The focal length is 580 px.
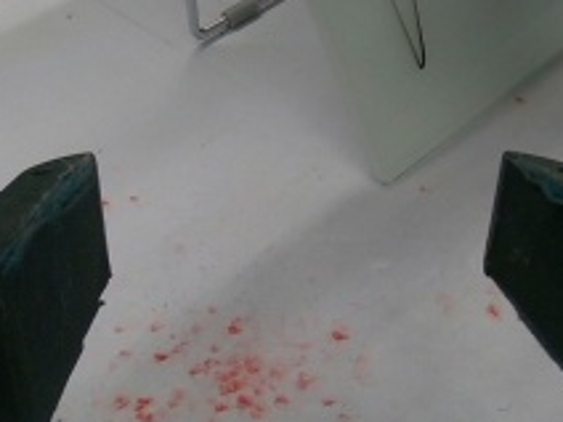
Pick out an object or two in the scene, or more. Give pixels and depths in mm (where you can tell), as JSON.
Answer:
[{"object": "board", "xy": [500, 17], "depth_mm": 218}, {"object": "wire stand", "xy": [245, 11]}]

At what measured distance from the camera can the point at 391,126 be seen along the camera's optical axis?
7.93 inches

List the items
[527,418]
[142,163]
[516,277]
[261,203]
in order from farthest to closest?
[142,163] → [261,203] → [527,418] → [516,277]

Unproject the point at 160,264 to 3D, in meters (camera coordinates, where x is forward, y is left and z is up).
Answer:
(0.200, 0.042, -0.019)

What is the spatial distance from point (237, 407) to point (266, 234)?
0.06 metres

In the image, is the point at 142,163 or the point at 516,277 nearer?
the point at 516,277

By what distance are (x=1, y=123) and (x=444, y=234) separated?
8.33 inches

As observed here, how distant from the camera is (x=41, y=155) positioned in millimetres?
252

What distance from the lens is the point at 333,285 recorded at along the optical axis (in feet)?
0.60

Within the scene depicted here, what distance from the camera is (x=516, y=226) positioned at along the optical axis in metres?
0.10

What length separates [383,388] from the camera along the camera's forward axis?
158 mm

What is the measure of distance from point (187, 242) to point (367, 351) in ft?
0.25

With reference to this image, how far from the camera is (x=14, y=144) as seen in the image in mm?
261

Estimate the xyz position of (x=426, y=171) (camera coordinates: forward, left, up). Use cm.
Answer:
(21.1, -5.2, 1.4)

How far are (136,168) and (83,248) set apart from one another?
0.14 metres

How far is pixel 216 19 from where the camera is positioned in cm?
29.4

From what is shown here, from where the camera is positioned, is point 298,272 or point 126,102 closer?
point 298,272

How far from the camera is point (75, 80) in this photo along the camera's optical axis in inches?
11.36
